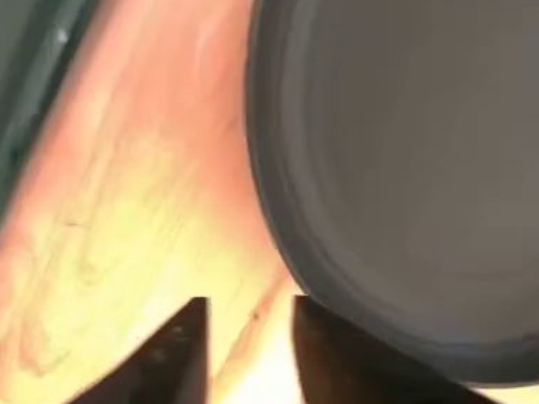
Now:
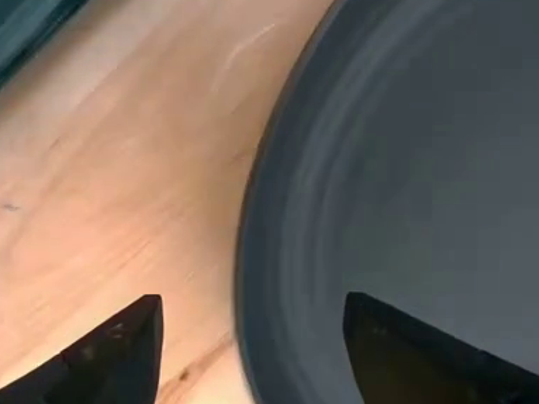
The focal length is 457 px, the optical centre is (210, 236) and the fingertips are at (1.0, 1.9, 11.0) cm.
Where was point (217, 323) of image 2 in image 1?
[266, 263]
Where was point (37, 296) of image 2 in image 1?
[116, 288]
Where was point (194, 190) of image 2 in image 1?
[209, 159]
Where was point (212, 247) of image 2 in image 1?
[239, 199]
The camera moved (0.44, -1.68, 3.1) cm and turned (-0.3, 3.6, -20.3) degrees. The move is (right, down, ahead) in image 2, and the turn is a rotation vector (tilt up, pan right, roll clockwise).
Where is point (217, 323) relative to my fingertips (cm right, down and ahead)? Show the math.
Match in image 1: (266, 263)
Lens distortion: small
Corrected for the turn = (266, 263) rotated by (0.3, -3.6, 20.3) degrees = (225, 273)
Parallax in y = 273 − 323 = -50 px
Pixels from centre = 273 − 236 = 37 px
Depth = (focal length × move down − pixels from centre × move ahead) ÷ parallax = (457 × (-1.68) − 37 × 3.1) ÷ (-50) = (-767.76 − 114.7) ÷ (-50) = -882.46 ÷ (-50) = 17.6 cm
Right of the camera = (x − centre x) × depth ÷ focal length = (217 − 210) × 17.6 ÷ 457 = 0.3 cm
Down from the camera = (y − centre y) × depth ÷ focal length = (323 − 236) × 17.6 ÷ 457 = 3.4 cm
From the fingertips = (right, down, depth) − fingertips = (0.3, 3.4, 17.6) − (1.0, 1.9, 11.0) = (-0.7, 1.5, 6.6) cm
Between the fingers? no
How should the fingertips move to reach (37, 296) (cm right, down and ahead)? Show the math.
Match in image 1: (116, 288)
Lens distortion: small
Corrected for the turn = (116, 288) rotated by (0.3, -3.6, 20.3) degrees = (74, 245)
Parallax in y = 245 − 296 = -51 px
Pixels from centre = 245 − 236 = 9 px
Depth = (focal length × move down − pixels from centre × move ahead) ÷ parallax = (457 × (-1.68) − 9 × 3.1) ÷ (-51) = (-767.76 − 27.9) ÷ (-51) = -795.66 ÷ (-51) = 15.6 cm
Right of the camera = (x − centre x) × depth ÷ focal length = (37 − 210) × 15.6 ÷ 457 = -5.9 cm
Down from the camera = (y − centre y) × depth ÷ focal length = (296 − 236) × 15.6 ÷ 457 = 2.0 cm
From the fingertips = (right, down, depth) − fingertips = (-5.9, 2.0, 15.6) − (1.0, 1.9, 11.0) = (-6.9, 0.1, 4.6) cm
Between the fingers? no
